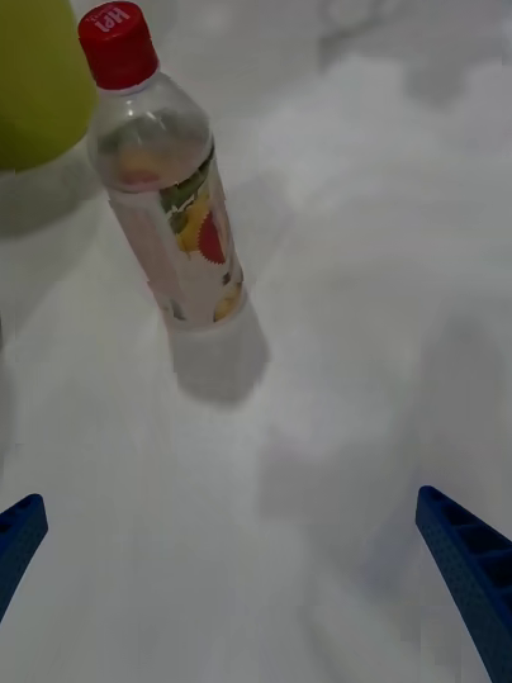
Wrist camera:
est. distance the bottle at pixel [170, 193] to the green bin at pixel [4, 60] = 0.276 meters
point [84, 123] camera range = 0.509 meters
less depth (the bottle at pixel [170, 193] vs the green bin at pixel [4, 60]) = the bottle
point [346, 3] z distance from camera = 0.581 meters
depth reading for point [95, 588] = 0.291 meters
